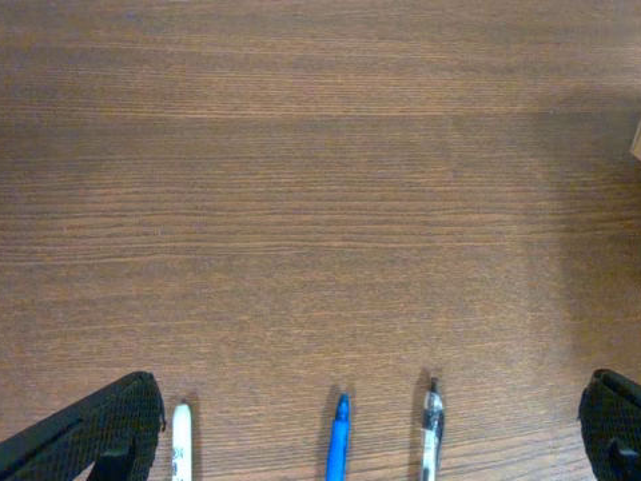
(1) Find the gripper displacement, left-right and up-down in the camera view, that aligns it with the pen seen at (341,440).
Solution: Left: 0.024m; down: 0.165m.
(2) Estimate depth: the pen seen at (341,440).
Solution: Approximately 0.278m.
